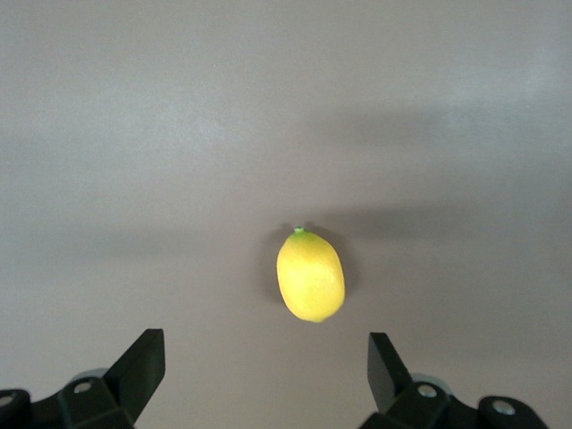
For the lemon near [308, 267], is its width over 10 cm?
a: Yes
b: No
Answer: b
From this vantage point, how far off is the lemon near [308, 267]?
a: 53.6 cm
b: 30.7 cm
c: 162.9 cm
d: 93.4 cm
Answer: b
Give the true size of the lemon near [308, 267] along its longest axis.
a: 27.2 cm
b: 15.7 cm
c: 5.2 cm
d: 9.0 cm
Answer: d
